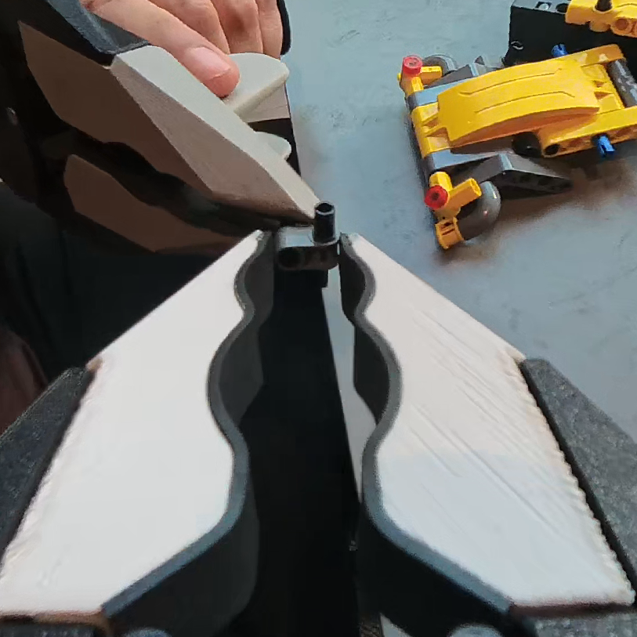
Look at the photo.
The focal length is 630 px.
> Say which is more distant from the camera: the short black pin at pixel (x=324, y=213) or point (x=27, y=495).
The short black pin at pixel (x=324, y=213).
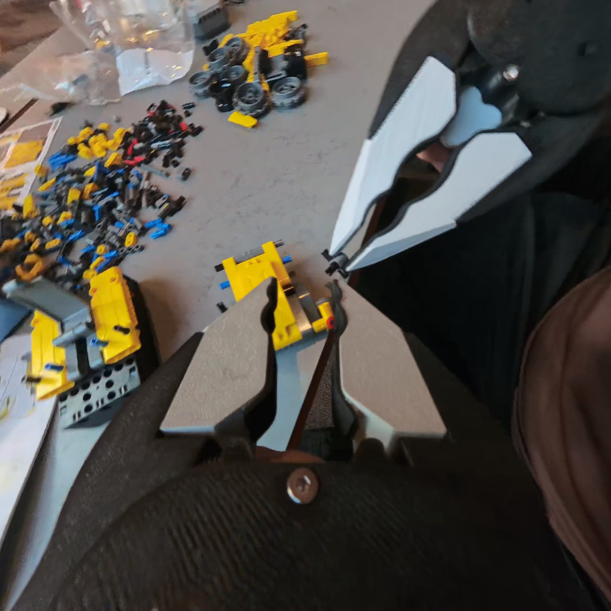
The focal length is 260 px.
> Say which is more distant from the camera: the black block at pixel (x=339, y=261) or the grey table at pixel (x=264, y=170).
The grey table.
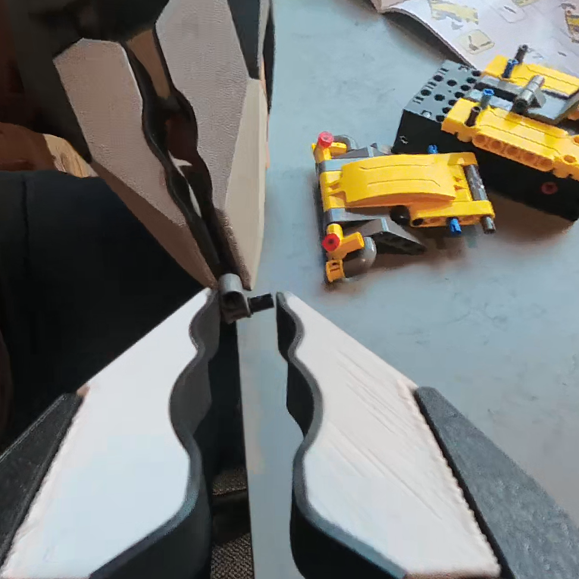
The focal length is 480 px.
> Say which is more distant from the camera: point (x=393, y=466) or the part-built yellow-and-black model at pixel (x=510, y=140).
The part-built yellow-and-black model at pixel (x=510, y=140).
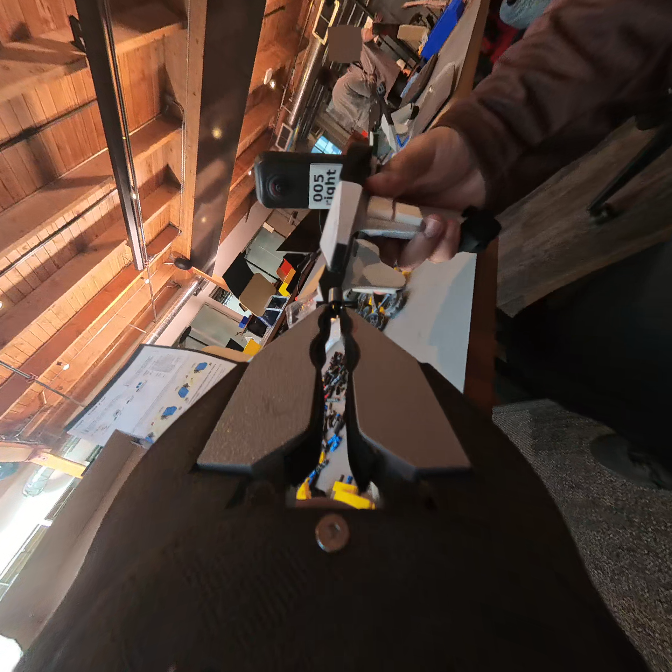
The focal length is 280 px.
> Say which is more distant from the camera: point (x=246, y=532) or the black pin at pixel (x=334, y=295).
The black pin at pixel (x=334, y=295).
